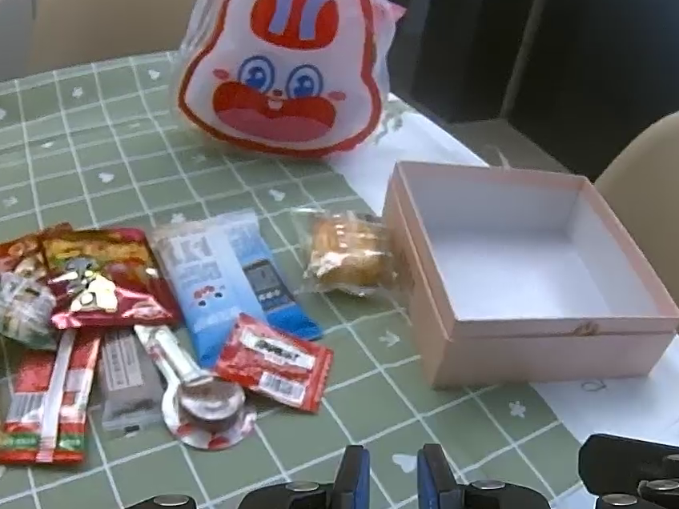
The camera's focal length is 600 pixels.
(1) Where would you grab the blue packet at (217, 264), its left or right side, to pull it out toward the nearest side edge of the image?
Solution: left
(2) Which would take more copies to span the length of a table: the pink box at (528, 282) or the small red packet at (262, 358)?
Solution: the small red packet
(3) If you moved each item into the custom-cut foam slot meant for the other, which would drop in easily, the small red packet at (262, 358) or the pink box at (528, 282)?
Solution: the small red packet
